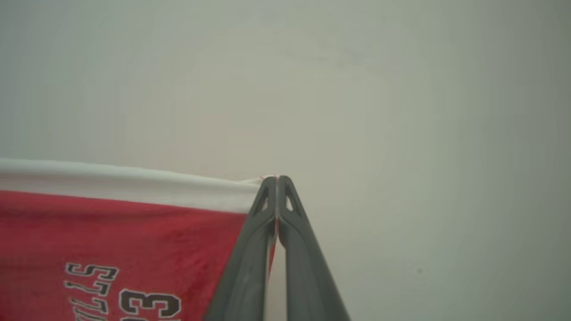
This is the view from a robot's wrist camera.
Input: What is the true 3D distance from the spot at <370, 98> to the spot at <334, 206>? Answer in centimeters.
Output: roughly 18.7 cm
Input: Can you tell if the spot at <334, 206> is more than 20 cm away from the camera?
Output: Yes.
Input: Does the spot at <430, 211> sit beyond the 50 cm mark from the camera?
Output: No.
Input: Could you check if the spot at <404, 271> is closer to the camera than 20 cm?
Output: No.
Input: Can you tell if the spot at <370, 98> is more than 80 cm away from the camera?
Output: No.
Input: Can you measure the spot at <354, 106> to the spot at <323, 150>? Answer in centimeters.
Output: About 9.0 cm, straight-line.
